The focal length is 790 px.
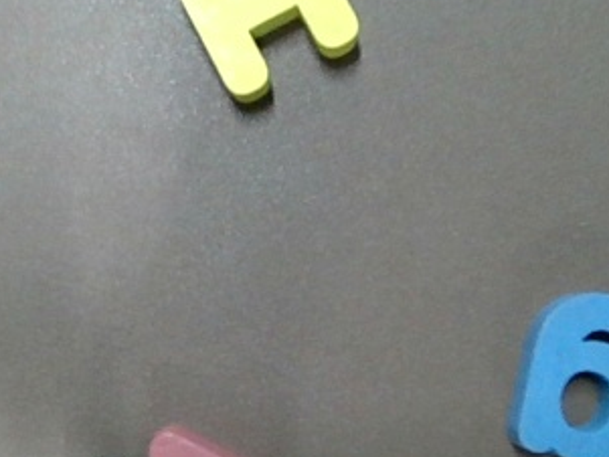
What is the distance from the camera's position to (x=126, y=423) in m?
0.159

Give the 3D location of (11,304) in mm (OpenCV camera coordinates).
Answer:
(-62, 16, 161)

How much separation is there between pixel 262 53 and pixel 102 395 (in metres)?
0.079

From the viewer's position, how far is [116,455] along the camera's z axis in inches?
6.25

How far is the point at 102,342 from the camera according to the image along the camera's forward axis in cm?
16.1

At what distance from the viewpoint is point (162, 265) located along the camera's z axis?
0.532 feet

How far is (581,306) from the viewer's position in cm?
15.5

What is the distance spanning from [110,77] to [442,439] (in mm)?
102

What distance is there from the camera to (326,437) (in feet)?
0.524

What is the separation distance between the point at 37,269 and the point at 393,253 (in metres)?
0.075

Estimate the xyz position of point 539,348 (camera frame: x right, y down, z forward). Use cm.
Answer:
(4.5, 2.3, 15.5)

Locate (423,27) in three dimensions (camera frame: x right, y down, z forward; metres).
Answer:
(0.025, -0.042, 0.167)

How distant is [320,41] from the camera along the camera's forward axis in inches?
6.27

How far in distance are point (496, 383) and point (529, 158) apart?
4.6 centimetres

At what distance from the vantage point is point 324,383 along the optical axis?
0.161 m

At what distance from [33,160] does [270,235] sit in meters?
0.053

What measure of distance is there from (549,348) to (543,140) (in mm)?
43

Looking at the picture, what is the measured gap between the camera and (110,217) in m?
0.163
